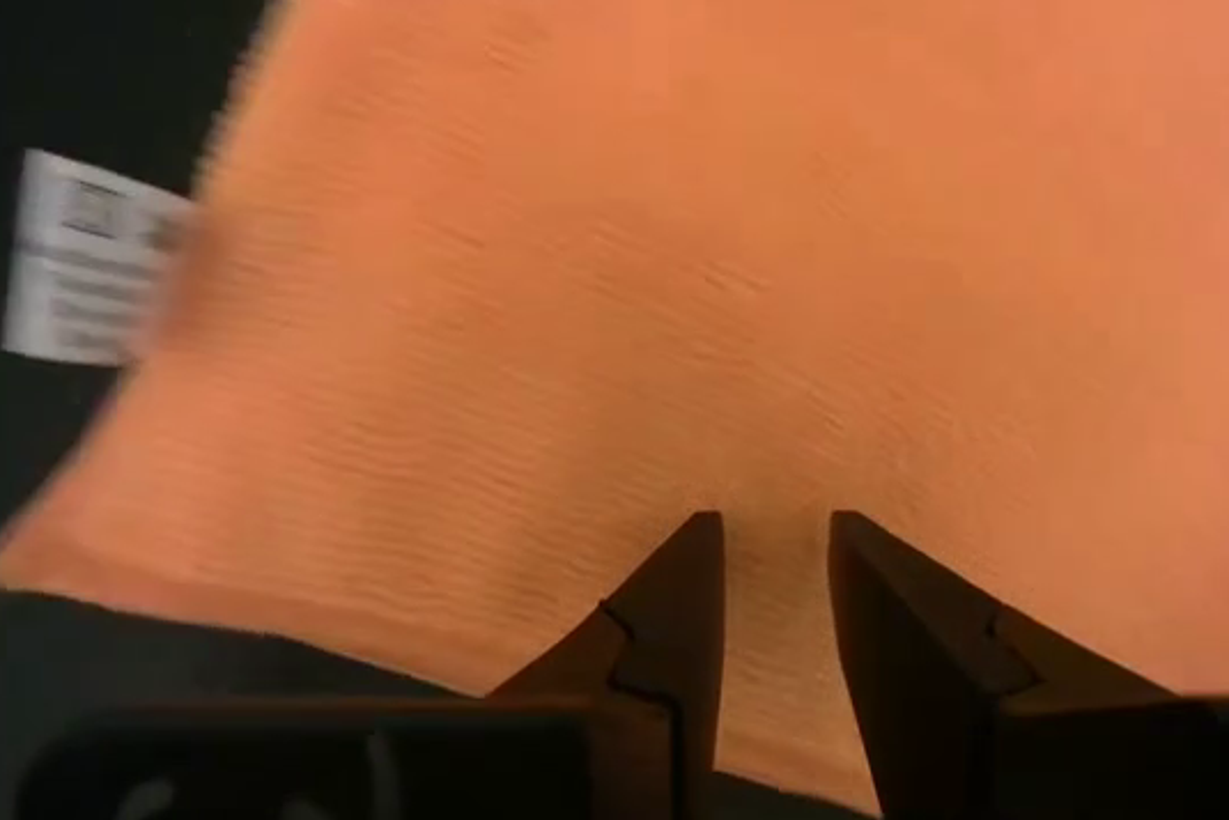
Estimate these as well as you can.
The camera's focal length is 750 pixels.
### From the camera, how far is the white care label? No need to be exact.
104 millimeters

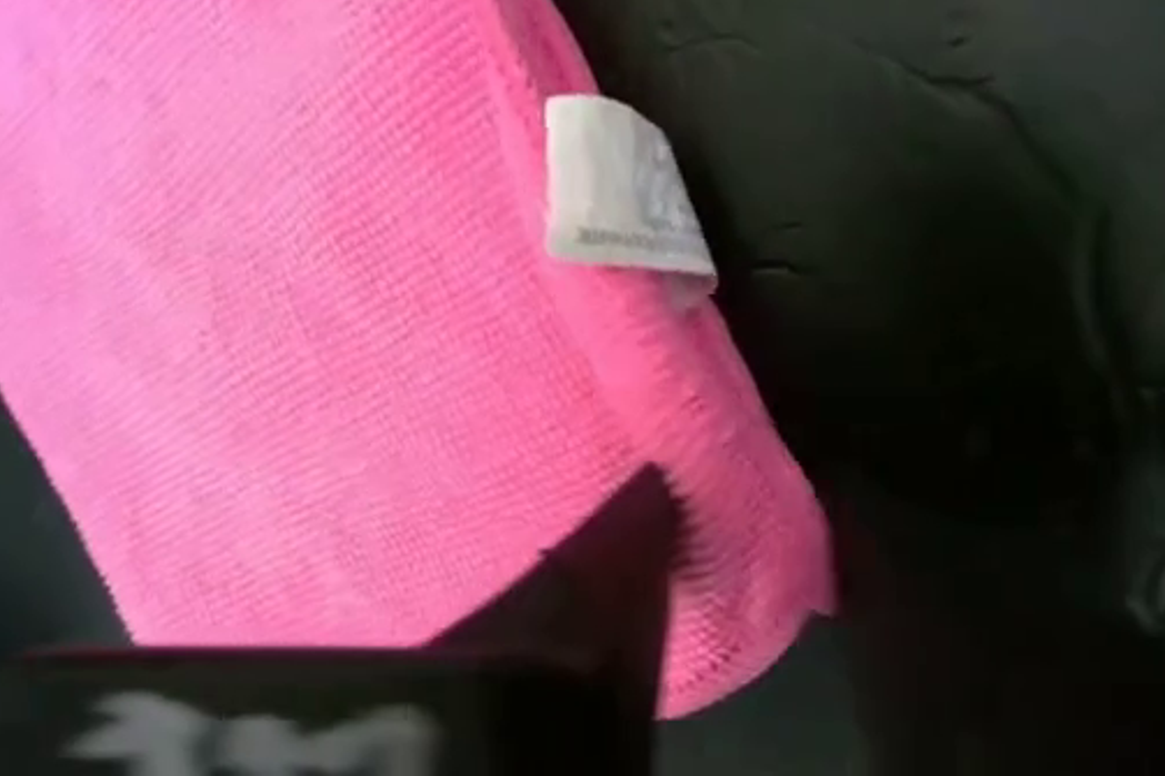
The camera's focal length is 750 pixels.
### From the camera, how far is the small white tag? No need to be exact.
92 millimeters

